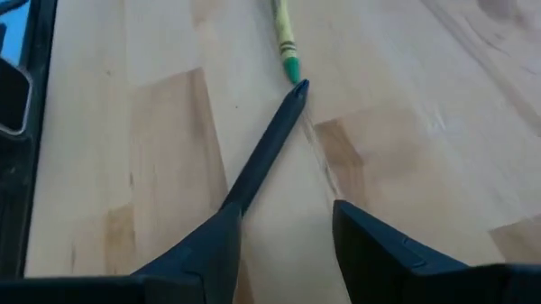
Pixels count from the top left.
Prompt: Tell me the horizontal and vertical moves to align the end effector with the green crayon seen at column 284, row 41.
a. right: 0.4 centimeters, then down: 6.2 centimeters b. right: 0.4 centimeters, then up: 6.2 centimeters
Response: b.

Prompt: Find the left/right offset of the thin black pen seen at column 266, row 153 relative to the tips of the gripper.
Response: Left: 0.6 centimeters.

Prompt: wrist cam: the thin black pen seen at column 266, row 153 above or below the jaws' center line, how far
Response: Up: 1.5 centimeters.

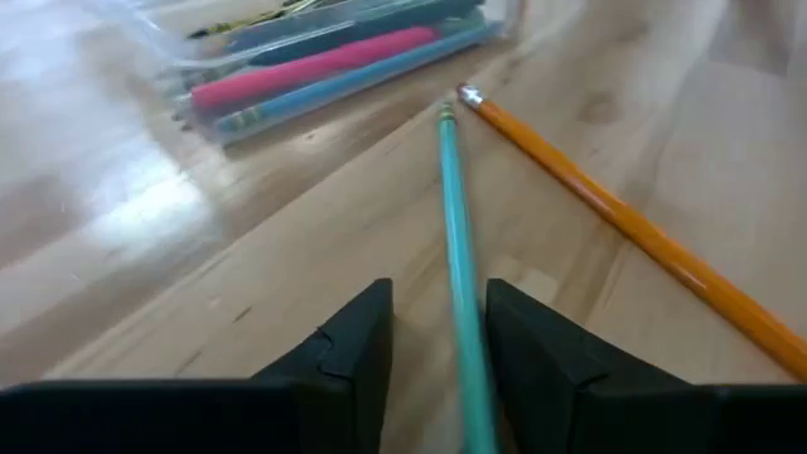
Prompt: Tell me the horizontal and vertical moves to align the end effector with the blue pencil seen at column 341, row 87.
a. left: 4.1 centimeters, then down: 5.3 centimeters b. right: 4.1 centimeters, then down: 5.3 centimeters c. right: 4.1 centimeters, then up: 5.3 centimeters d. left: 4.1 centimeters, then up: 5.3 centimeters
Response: d.

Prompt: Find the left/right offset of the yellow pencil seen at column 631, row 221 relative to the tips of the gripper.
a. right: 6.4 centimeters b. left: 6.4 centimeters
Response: a.

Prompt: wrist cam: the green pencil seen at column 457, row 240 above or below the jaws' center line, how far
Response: Up: 0.9 centimeters.

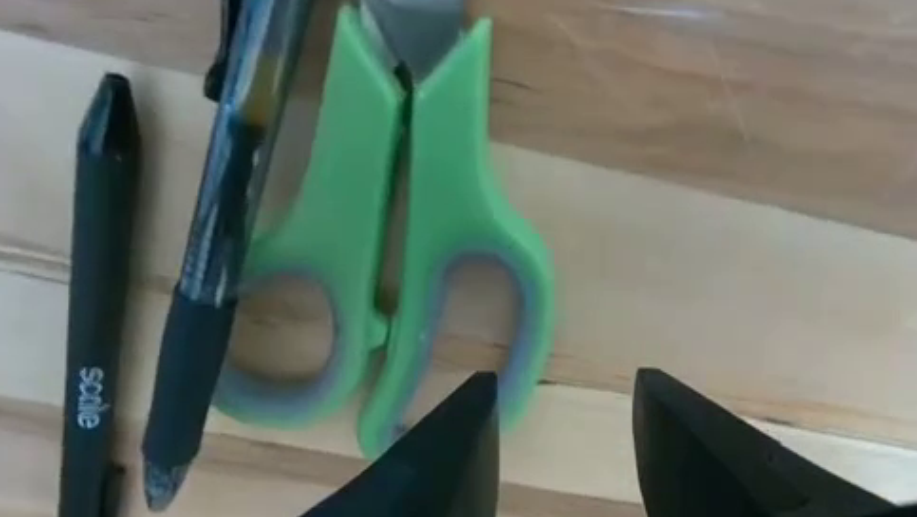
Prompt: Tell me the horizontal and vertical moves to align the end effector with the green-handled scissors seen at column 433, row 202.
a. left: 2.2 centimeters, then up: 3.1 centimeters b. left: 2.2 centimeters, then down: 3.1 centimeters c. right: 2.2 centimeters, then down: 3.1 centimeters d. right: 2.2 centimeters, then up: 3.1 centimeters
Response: a.

